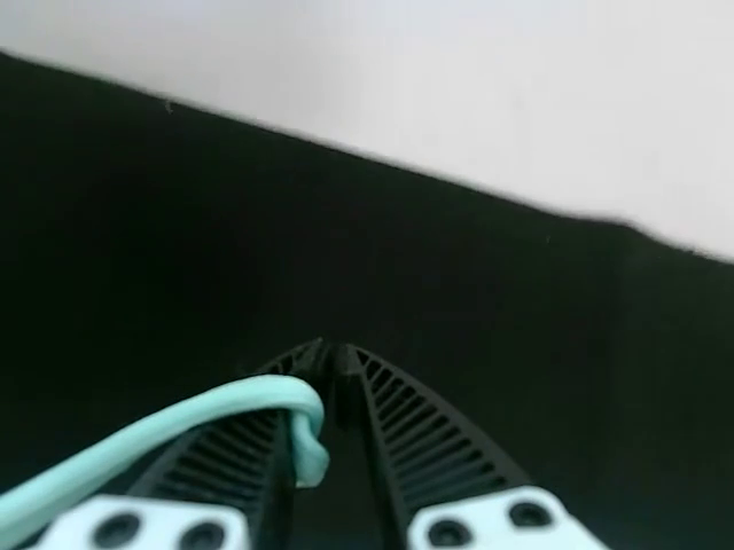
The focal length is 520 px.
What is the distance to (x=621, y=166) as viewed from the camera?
0.337 meters

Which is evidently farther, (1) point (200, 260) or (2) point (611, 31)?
(2) point (611, 31)

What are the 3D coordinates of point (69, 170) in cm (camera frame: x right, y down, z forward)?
(-17.3, -5.9, 28.9)

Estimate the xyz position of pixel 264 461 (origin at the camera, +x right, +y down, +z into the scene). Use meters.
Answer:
(-0.021, 0.034, 0.094)

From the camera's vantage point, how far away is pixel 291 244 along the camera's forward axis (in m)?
0.290

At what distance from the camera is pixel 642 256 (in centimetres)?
32.1

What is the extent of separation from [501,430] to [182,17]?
0.289 m

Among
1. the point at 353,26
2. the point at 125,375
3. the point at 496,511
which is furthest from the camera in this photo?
the point at 353,26

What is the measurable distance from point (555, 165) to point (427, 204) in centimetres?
9.0

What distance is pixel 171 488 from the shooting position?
0.084 m

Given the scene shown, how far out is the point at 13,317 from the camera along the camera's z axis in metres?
0.254

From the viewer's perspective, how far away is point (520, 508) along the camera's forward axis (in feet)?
0.256

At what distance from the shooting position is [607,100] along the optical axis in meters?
0.342

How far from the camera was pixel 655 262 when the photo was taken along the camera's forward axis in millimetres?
321

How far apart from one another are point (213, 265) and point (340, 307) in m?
0.072

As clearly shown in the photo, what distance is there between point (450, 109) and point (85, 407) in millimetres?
257

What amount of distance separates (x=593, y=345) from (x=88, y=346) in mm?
263

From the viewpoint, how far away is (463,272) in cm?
29.9

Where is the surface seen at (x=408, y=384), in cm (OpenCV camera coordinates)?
(0.6, 2.4, 11.3)

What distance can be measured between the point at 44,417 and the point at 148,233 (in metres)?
0.103

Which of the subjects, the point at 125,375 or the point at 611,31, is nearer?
the point at 125,375

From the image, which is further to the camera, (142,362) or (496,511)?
(142,362)

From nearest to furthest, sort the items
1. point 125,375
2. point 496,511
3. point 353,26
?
point 496,511 < point 125,375 < point 353,26
